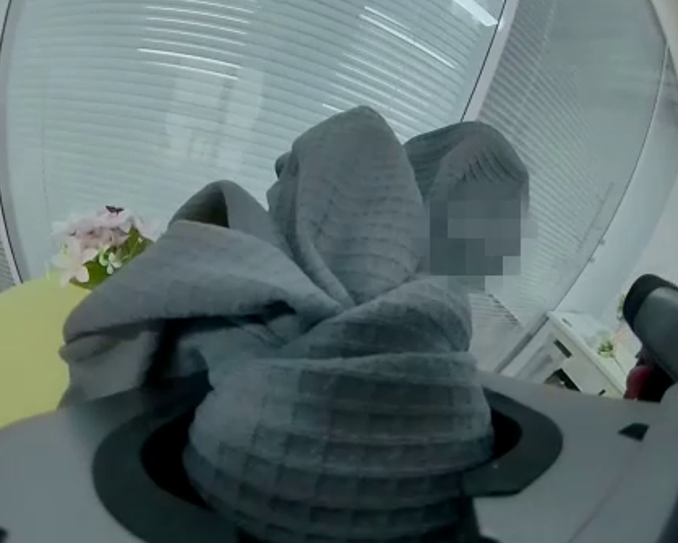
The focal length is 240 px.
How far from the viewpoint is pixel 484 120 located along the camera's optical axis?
1.458ft

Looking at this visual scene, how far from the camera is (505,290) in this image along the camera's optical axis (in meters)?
0.811

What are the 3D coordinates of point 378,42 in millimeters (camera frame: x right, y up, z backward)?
(76, 423, -343)

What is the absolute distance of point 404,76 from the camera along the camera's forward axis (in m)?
0.387

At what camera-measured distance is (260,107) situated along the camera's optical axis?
0.380 metres

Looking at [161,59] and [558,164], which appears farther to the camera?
[558,164]

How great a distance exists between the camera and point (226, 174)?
43.7 cm

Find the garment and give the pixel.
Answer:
(352, 370)

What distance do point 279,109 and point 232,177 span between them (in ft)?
0.531

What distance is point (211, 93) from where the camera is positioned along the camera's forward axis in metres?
0.345

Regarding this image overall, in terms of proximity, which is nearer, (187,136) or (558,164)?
(187,136)

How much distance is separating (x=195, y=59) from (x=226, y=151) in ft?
0.600

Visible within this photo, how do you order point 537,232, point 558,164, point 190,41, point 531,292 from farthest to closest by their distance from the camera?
point 531,292
point 537,232
point 558,164
point 190,41

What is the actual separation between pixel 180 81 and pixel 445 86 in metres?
0.520

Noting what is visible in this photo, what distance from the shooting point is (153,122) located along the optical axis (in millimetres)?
344

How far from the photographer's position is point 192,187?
0.434 meters

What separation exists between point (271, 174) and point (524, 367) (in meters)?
1.468

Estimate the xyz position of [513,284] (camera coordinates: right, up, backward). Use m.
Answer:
(0.644, -0.057, -0.801)
